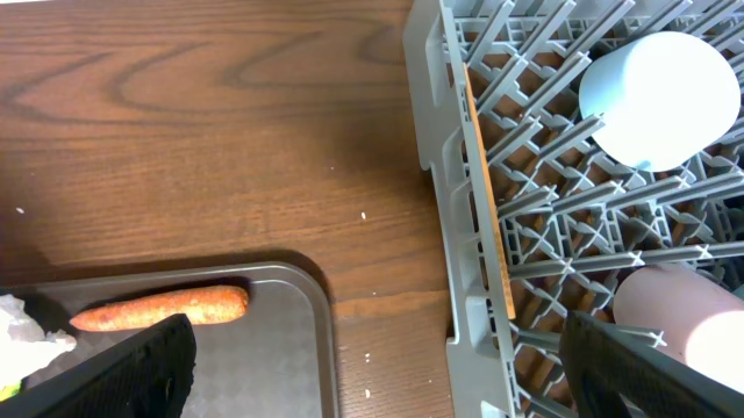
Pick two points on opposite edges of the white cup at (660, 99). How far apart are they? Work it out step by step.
Physical size ≈ 10.2 cm
Opposite edges: (632, 43), (689, 157)
Size in the image = √((689 − 632)² + (157 − 43)²) = 127 px
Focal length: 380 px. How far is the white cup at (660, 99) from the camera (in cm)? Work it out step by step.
Distance from the camera = focal length × physical size / size in the image = 380 × 10.2 / 127 = 30.5 cm
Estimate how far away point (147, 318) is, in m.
0.287
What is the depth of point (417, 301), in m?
0.332
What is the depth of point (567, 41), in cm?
38.6
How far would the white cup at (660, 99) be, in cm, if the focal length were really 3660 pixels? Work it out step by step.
Distance from the camera = focal length × physical size / size in the image = 3660 × 10.2 / 127 = 294.0 cm
